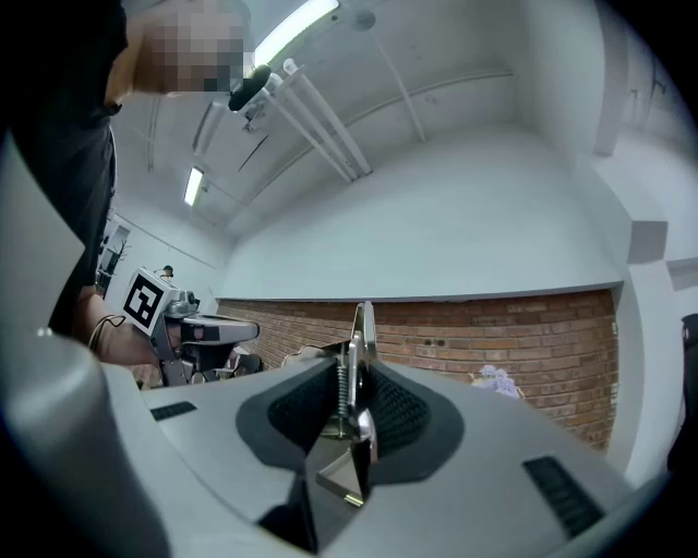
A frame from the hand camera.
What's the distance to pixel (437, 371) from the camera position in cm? 73.9cm
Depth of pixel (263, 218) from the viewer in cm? 302.9cm
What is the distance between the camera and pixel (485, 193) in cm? 81.7cm
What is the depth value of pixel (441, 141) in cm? 121.6cm
